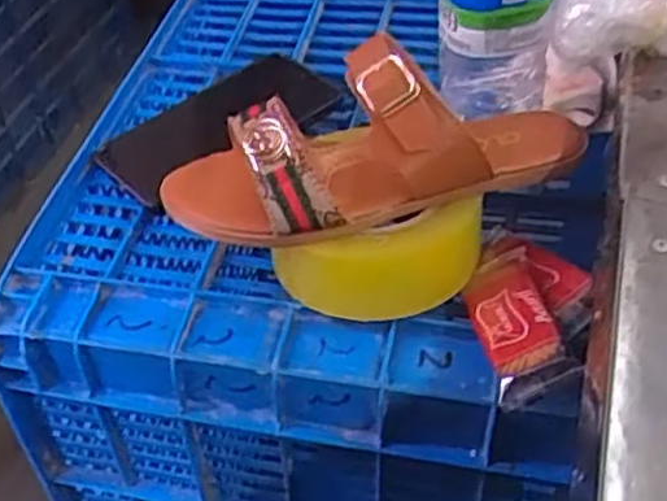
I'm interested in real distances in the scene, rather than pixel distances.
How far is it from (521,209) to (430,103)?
0.128m

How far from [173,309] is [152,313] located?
12 mm

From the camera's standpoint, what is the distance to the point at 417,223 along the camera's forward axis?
465 millimetres

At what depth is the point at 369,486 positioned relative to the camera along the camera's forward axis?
1.734 ft

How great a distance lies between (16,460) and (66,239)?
731mm

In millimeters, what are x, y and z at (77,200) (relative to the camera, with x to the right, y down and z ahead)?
(-174, -34, 590)

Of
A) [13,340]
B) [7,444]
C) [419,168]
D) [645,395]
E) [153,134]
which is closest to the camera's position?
[645,395]

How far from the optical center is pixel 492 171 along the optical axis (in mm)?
468

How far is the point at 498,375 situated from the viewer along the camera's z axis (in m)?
0.442

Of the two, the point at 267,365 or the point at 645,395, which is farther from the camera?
the point at 267,365

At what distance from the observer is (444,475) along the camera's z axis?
1.608 ft

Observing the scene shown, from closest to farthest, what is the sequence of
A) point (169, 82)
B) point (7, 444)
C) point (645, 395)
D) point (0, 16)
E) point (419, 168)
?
point (645, 395)
point (419, 168)
point (169, 82)
point (7, 444)
point (0, 16)

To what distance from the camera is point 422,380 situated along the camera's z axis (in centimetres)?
46.6

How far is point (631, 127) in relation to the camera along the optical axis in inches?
17.00

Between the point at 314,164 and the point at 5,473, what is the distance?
913 millimetres

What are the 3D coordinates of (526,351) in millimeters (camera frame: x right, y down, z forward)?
(96, 50, 438)

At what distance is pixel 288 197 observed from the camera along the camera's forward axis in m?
0.444

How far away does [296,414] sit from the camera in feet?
1.625

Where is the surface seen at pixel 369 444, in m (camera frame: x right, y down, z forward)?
(0.020, 0.109, 0.489)

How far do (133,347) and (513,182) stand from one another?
231 millimetres

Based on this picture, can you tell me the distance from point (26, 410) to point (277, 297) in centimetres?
19.0

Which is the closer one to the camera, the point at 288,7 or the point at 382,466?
the point at 382,466

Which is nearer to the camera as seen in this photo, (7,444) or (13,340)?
(13,340)
